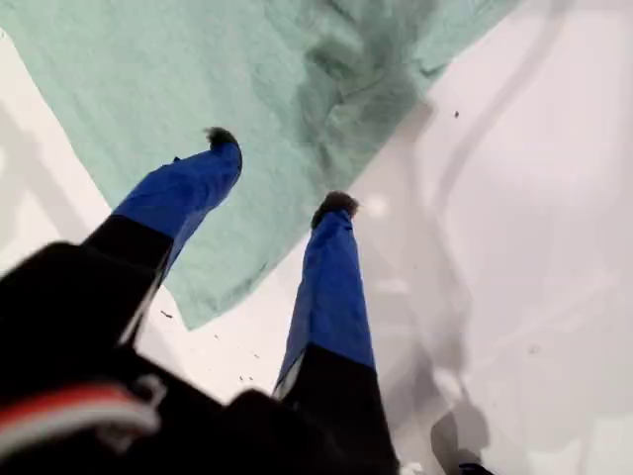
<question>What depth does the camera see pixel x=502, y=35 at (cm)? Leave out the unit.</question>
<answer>20.0</answer>
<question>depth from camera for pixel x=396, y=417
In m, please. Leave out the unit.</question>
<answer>0.314</answer>
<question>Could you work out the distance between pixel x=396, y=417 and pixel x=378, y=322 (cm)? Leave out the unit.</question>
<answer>7.1</answer>
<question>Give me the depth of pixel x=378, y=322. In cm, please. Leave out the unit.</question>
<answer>29.0</answer>
